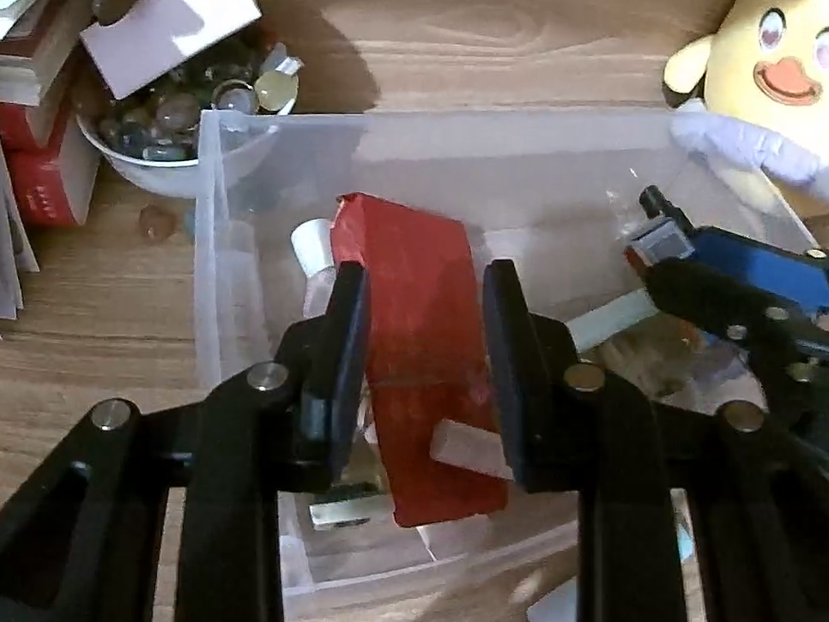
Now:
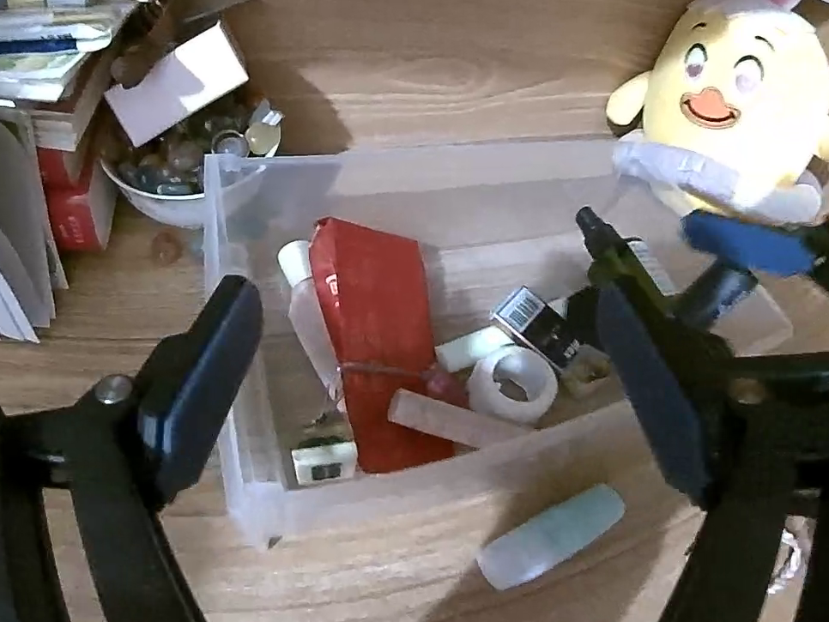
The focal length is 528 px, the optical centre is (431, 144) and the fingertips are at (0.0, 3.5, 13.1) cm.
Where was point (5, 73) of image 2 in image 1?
out of view
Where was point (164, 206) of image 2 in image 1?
[151, 174]
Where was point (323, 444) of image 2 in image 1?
[349, 495]
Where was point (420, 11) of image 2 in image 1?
out of view
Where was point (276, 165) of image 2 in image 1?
[291, 125]
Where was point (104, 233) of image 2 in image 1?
[81, 206]
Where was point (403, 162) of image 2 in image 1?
[442, 125]
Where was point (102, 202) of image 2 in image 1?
[80, 168]
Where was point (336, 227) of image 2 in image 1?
[365, 204]
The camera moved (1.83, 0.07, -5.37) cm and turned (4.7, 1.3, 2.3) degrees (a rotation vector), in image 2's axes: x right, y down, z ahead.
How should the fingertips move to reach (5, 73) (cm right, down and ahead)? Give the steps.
In image 1: out of view, so can't triangulate
Depth by eye: about 16.0 cm
Right of the camera: about -17.2 cm
Down from the camera: about -2.9 cm
From the fingertips = (right, down, depth) - fingertips = (-17.2, -2.9, 16.0) - (0.0, 3.5, 13.1) = (-17.2, -6.4, 2.9) cm
Between the fingers? no
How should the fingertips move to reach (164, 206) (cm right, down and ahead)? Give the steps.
In image 1: (151, 174)
Lens distortion: too large to triangulate
Depth by eye: about 24.8 cm
Right of the camera: about -13.9 cm
Down from the camera: about 3.2 cm
From the fingertips = (right, down, depth) - fingertips = (-13.9, 3.2, 24.8) - (0.0, 3.5, 13.1) = (-13.9, -0.3, 11.7) cm
Between the fingers? no
